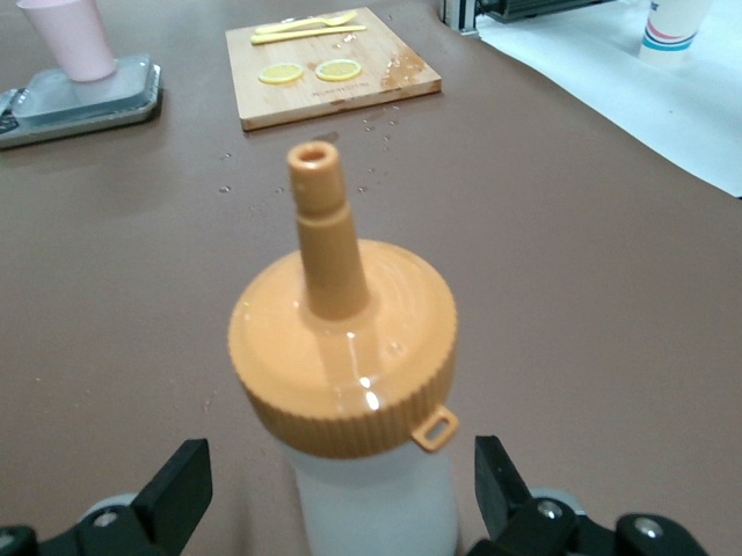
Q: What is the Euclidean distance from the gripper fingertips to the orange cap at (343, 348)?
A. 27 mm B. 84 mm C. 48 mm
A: B.
